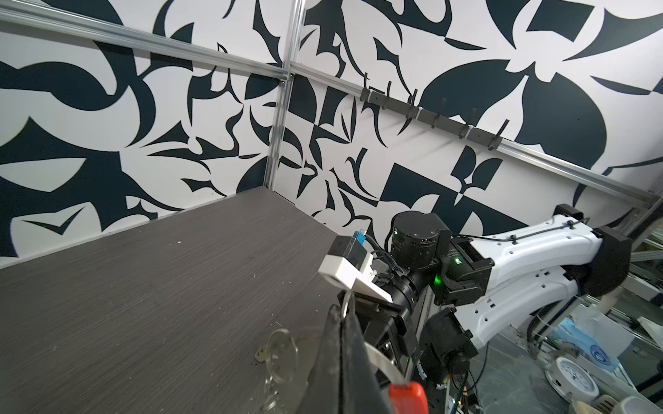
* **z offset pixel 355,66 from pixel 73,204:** 234mm
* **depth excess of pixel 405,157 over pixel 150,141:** 152mm
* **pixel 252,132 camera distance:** 839mm
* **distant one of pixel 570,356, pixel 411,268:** Pixel 570,356
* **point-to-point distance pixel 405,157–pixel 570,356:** 661mm
